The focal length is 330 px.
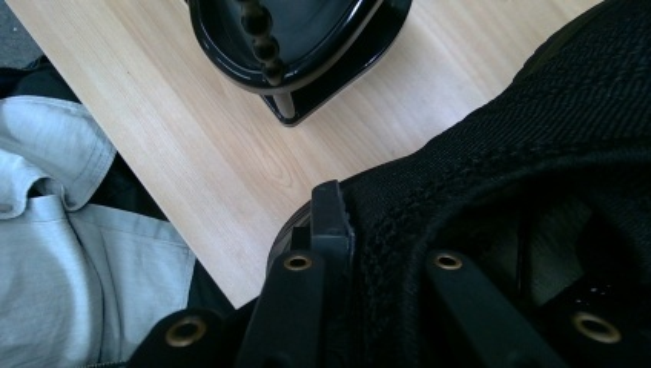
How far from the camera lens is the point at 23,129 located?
0.401m

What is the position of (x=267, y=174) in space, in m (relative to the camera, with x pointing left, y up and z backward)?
(0.059, 0.010, -0.343)

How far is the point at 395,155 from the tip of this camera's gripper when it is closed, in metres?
0.244

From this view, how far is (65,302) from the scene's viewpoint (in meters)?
0.336

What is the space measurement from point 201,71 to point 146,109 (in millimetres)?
70

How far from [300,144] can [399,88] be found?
121 mm

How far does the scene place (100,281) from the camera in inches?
14.43

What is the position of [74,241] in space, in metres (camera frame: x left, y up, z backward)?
(0.264, -0.061, -0.349)

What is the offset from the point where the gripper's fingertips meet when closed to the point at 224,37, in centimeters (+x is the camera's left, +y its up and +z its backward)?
(8.3, 11.5, -13.4)

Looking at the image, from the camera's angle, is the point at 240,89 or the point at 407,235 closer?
the point at 407,235

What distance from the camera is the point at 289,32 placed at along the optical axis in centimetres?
24.7

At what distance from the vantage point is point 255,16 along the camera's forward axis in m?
0.158

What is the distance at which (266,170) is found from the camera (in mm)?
344

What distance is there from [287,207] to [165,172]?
0.132m

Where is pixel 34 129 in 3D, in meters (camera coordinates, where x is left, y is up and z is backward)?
(0.352, 0.066, -0.402)

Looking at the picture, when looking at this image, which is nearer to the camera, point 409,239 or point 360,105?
point 409,239

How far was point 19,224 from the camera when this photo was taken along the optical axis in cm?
32.9

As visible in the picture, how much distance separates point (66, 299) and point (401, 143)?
37.8cm

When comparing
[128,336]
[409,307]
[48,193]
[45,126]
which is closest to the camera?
[409,307]

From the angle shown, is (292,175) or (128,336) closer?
(292,175)

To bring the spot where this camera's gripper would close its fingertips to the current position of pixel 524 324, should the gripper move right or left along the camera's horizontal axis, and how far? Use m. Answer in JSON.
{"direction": "right", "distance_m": 0.023}

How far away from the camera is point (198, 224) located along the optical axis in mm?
340

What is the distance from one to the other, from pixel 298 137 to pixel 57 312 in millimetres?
298

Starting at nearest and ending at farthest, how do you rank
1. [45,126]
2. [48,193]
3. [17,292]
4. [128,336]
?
[17,292]
[48,193]
[128,336]
[45,126]

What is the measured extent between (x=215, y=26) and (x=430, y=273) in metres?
0.247

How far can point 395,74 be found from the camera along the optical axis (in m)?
0.351

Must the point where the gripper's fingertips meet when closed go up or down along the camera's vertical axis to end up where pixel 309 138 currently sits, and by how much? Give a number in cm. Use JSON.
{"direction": "up", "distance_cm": 5.3}
